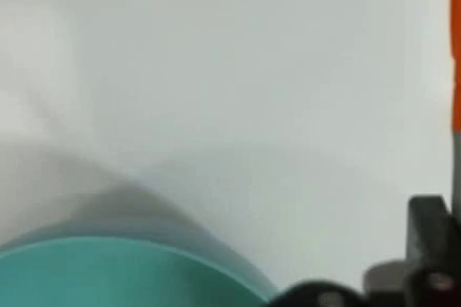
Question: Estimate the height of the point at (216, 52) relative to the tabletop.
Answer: 0.0 inches

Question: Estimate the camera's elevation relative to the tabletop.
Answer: 12.4 inches

